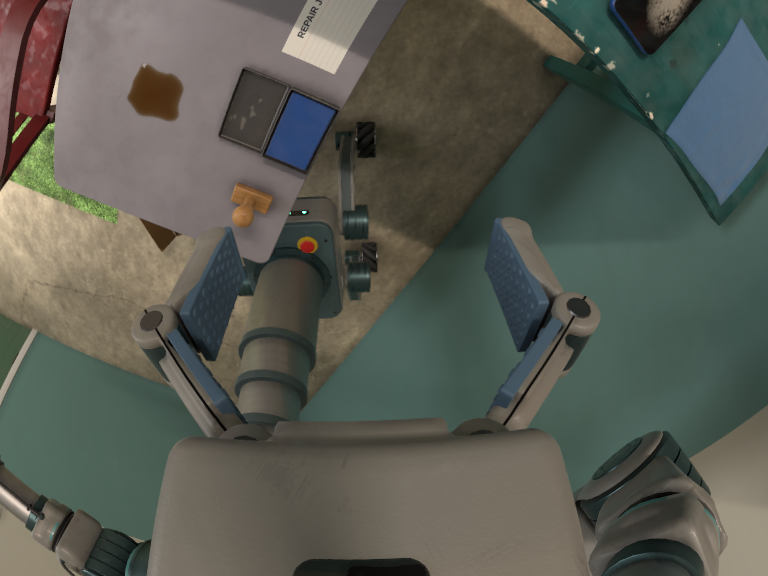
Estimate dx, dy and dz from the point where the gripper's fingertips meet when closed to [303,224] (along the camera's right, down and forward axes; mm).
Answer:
(-171, -125, 653)

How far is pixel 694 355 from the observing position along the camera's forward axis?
1.396 ft

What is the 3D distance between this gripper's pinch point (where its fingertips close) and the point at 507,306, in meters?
0.06

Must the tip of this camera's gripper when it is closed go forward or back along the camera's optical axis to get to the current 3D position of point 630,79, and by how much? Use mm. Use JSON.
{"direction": "forward", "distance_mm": 132}

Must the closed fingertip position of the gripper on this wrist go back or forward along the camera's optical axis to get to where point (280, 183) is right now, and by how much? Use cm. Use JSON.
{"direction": "forward", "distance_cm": 38.2}

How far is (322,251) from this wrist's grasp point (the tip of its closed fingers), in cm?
72.0

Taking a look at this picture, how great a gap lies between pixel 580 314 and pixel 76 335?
2.49 metres

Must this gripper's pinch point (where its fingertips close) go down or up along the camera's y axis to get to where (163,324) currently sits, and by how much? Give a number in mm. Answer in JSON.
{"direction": "down", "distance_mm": 26}

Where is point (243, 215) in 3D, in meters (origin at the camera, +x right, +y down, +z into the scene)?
(-0.193, -0.100, 0.469)

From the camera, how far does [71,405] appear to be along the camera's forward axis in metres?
1.53

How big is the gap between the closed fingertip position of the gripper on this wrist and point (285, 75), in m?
0.39

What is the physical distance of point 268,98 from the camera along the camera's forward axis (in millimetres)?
422

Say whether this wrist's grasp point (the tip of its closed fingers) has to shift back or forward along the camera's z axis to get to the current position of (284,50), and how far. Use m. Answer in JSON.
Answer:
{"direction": "forward", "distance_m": 0.246}

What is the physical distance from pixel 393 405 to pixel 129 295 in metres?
1.32

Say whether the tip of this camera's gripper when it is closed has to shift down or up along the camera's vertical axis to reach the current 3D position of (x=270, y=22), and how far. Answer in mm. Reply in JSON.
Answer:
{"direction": "up", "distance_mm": 313}

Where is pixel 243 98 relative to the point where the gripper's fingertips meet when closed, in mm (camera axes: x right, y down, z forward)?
(-181, -238, 283)

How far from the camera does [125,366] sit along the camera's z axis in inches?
73.19

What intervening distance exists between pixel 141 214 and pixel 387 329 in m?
1.10

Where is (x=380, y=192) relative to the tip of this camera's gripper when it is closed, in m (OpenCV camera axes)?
(-0.004, -0.300, 1.043)

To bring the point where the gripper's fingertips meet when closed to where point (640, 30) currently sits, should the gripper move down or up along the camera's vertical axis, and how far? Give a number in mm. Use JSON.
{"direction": "up", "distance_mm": 228}
